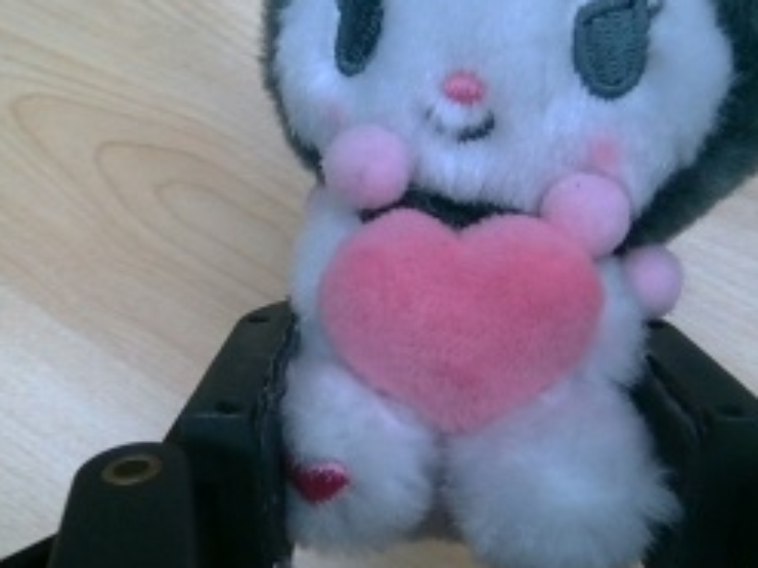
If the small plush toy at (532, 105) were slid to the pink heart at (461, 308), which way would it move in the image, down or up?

down

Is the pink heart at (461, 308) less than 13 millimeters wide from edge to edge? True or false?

false

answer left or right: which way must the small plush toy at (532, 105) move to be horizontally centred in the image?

left

